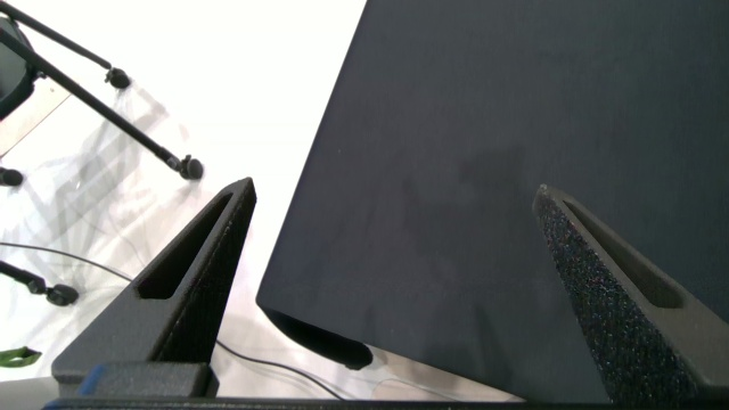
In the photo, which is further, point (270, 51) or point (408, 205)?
point (270, 51)

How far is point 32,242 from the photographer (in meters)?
1.462

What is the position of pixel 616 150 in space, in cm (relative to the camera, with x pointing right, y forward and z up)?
(23.9, 34.6, 5.1)

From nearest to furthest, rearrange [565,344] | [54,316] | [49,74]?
[565,344]
[49,74]
[54,316]

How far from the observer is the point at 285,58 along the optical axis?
54.85 inches

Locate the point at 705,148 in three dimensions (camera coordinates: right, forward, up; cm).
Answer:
(30.6, 32.8, 5.0)

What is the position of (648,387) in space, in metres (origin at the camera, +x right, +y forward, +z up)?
(0.057, 0.073, -0.037)

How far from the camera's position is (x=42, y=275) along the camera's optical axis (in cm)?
138.8

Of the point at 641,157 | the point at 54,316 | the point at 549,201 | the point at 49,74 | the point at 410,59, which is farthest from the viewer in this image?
the point at 54,316

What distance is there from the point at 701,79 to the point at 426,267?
0.316 metres

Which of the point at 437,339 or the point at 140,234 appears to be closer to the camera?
the point at 437,339

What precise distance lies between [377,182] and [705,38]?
1.149ft

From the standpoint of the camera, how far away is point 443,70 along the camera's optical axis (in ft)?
1.371

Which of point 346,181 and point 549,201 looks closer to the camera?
point 549,201

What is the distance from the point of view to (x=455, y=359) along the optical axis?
1.063 ft

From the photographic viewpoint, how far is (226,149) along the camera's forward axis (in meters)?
1.335

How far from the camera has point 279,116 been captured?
1.317 m

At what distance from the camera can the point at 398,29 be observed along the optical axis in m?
0.451

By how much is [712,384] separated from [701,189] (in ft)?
1.143

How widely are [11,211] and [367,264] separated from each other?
1.908m

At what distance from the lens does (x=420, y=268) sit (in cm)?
35.6

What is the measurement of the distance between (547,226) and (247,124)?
1.355m

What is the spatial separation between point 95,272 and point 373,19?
4.594 ft
